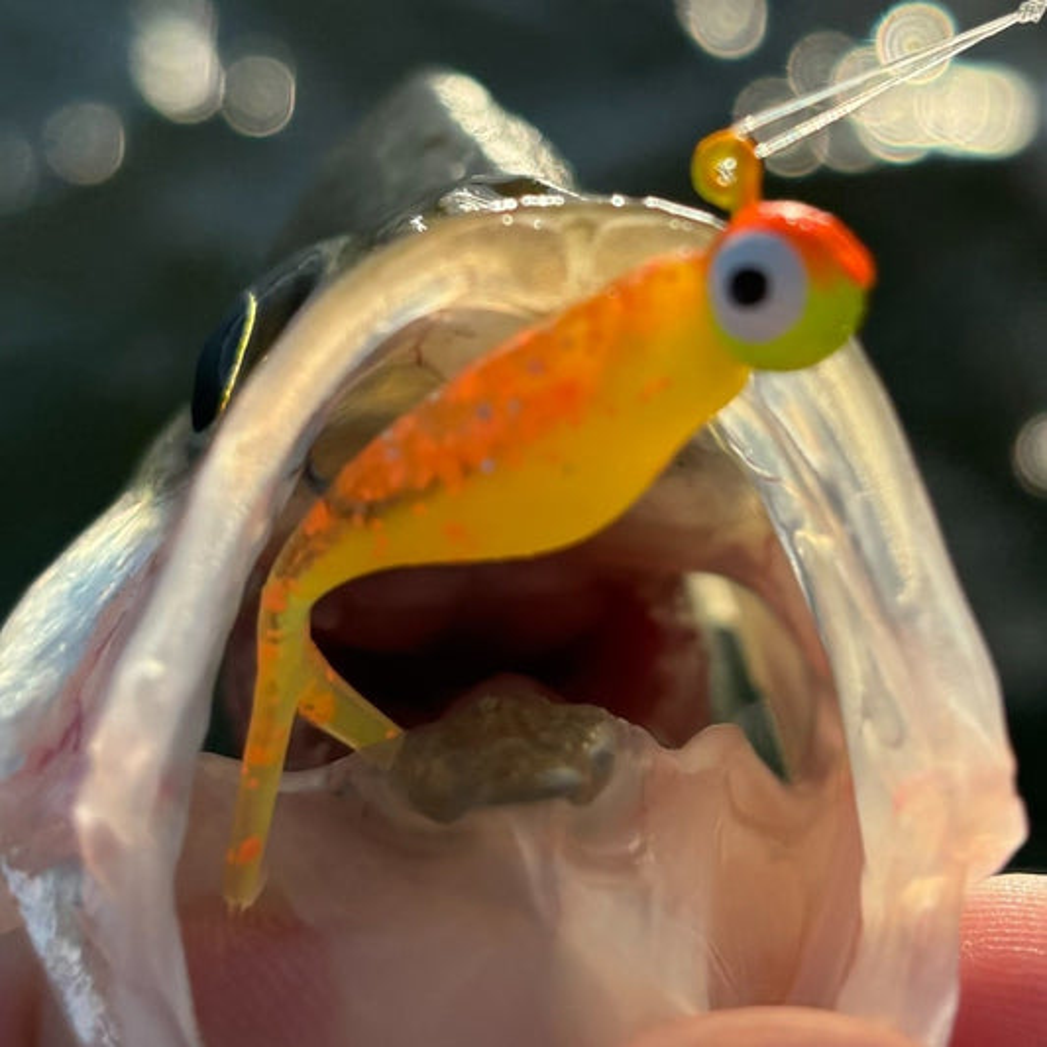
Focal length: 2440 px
What's the straight distance from the fishing lure @ (545, 446) over to the point at (222, 501)? -> roughly 0.8 inches
Please estimate how far the point at (177, 552) lies from the point at (464, 440). -> roughly 0.7 inches
Check whether the distance from the camera to the fishing lure @ (545, 446) exceeds 6.6 inches. (yes/no) -> no
